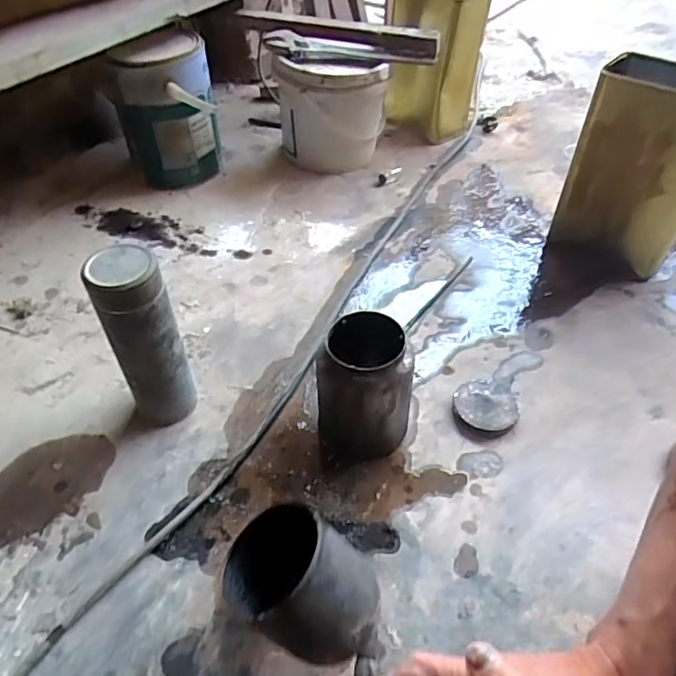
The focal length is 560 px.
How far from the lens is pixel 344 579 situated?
0.35m

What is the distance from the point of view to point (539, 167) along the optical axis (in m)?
1.10

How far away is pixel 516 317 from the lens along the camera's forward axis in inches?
30.83

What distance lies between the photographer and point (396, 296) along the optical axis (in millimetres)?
809

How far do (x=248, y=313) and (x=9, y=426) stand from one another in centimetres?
31.8

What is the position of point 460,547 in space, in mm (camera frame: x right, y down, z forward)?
(120, 205, 552)

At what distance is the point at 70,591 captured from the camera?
527mm

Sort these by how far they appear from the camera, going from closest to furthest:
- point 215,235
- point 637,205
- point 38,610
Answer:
point 38,610 < point 637,205 < point 215,235

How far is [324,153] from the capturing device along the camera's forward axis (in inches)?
41.01

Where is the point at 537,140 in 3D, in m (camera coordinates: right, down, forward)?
(0.424, -0.420, 1.196)

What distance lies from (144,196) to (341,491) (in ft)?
2.25

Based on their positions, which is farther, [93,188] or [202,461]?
[93,188]

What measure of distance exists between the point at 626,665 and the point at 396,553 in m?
0.25

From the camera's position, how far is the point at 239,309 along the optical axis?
2.584 feet

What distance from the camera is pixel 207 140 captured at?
993mm

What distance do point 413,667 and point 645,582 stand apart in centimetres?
15.2

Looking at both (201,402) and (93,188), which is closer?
(201,402)

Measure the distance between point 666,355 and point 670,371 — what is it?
30mm

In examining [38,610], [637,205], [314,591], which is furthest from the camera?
[637,205]

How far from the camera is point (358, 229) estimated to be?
0.94m

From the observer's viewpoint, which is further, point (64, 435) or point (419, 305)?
point (419, 305)

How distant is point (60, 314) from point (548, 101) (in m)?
1.19

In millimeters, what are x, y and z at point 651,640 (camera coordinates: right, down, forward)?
(183, 176, 328)
